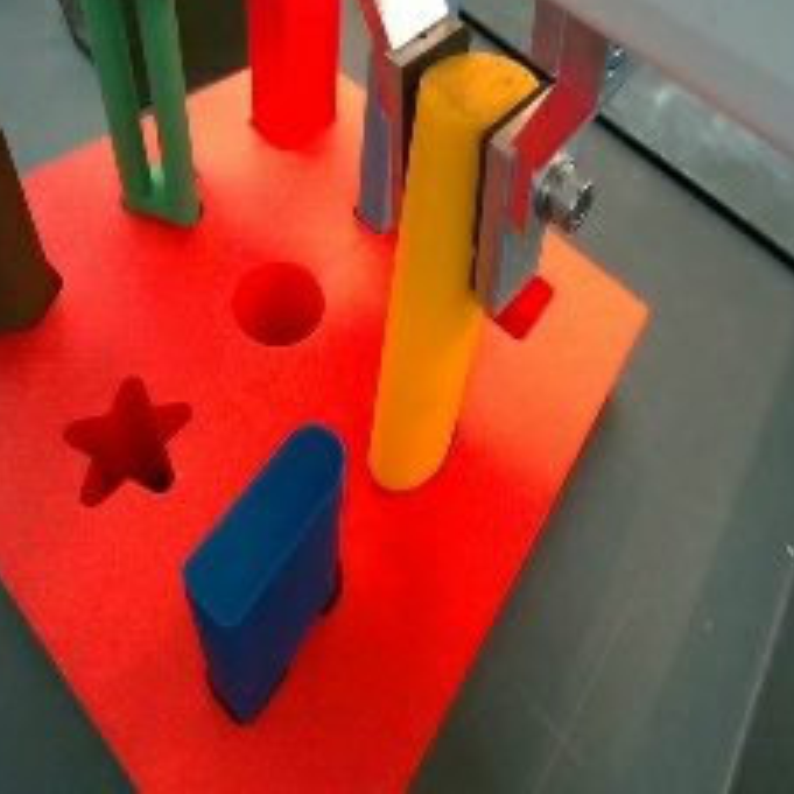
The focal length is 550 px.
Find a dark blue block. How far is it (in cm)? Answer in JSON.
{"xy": [267, 568], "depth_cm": 11.2}
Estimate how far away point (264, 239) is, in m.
0.233
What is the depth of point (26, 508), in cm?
15.8
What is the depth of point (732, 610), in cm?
23.9
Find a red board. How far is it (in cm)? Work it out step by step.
Location: (428, 571)
Opposite edges: (40, 330), (512, 575)
Apparent size = sqrt((512 - 40)**2 + (575 - 330)**2) = 532 px
True size ~ 17.4 cm
Distance = focal length * true size / apparent size = 550 * 17.4 / 532 = 18.0 cm
